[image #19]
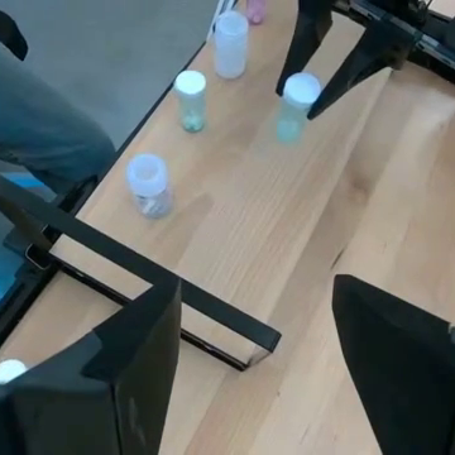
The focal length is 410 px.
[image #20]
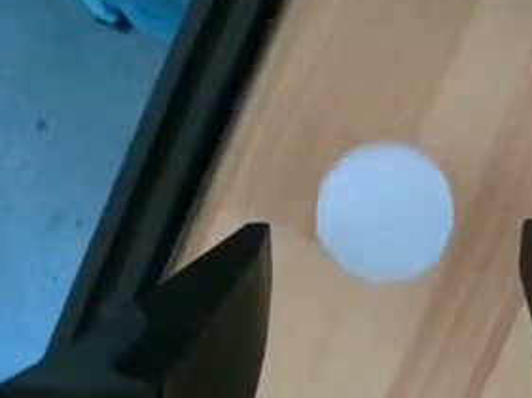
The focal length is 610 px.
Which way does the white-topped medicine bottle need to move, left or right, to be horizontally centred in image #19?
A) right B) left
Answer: A
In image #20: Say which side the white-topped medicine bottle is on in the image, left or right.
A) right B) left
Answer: A
